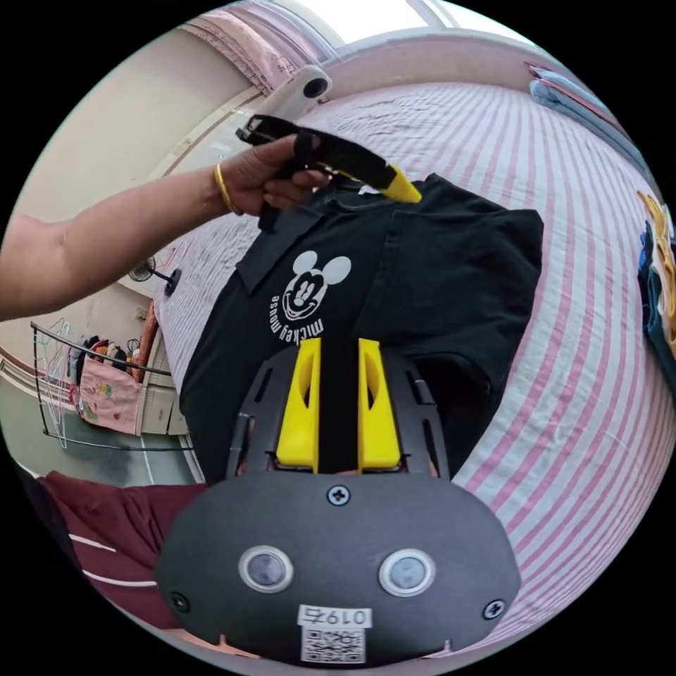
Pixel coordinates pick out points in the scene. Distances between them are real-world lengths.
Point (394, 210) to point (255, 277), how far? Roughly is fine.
Estimated: 9 in.
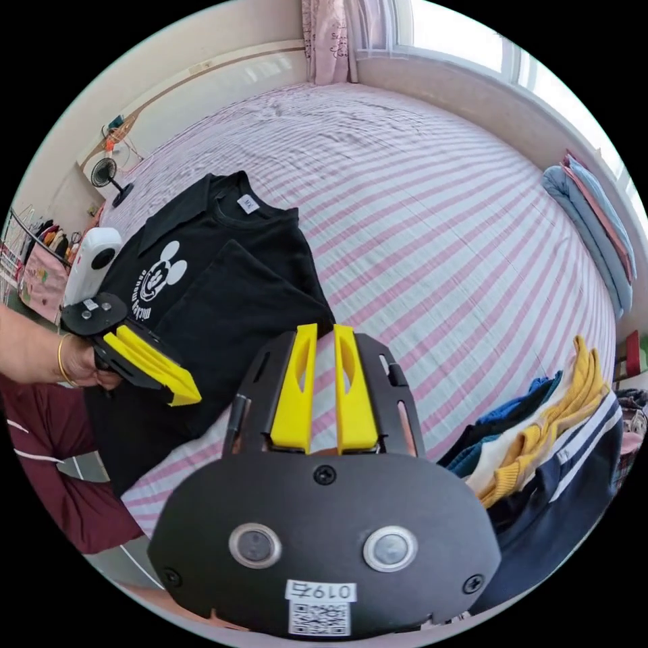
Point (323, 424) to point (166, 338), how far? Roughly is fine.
Estimated: 8 in.
